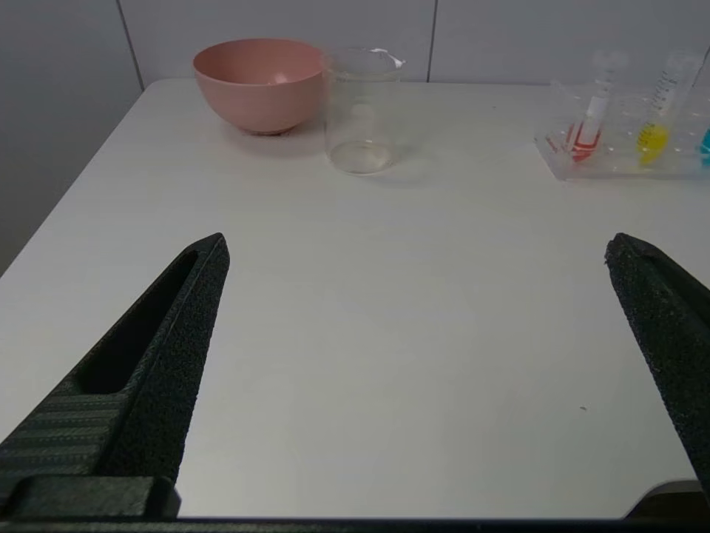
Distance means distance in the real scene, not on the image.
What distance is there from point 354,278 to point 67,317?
0.694 feet

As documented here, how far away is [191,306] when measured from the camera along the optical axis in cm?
9.7

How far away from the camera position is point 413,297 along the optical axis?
0.365 meters

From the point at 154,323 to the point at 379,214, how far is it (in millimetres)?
359

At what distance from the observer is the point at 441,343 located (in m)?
0.334

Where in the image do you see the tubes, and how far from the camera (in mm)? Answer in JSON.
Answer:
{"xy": [658, 112], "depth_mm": 462}

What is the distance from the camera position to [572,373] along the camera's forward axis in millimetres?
314

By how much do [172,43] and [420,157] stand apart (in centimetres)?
38.6

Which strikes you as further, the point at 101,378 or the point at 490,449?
the point at 490,449

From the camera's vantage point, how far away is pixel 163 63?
0.661 m

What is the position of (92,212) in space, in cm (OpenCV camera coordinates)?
(-23.8, -4.9, 44.4)

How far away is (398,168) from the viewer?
49.0 cm

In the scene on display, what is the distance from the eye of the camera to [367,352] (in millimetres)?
328

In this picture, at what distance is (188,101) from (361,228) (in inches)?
12.75

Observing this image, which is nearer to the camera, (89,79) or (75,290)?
(75,290)

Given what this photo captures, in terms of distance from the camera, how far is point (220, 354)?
32.8 cm

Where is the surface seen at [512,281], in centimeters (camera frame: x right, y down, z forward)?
(12.7, 1.2, 37.7)

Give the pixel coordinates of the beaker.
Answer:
(360,112)

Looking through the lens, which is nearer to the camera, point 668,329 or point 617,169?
point 668,329
